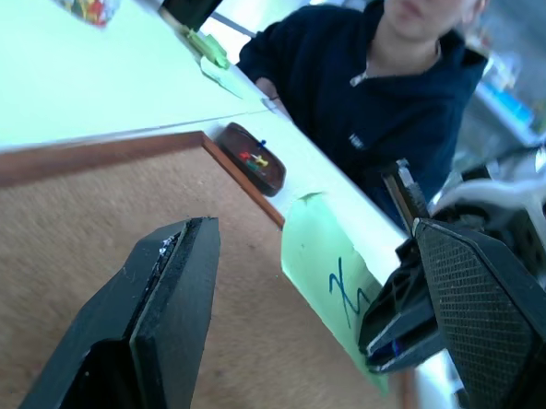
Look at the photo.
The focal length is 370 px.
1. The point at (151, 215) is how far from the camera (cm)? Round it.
23 centimeters.
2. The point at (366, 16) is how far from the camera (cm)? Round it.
75 centimeters.
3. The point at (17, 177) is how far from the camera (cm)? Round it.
18 centimeters.
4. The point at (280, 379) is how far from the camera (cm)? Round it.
20 centimeters.
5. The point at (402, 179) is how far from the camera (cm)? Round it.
20 centimeters.
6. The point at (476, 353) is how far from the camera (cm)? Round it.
7 centimeters.
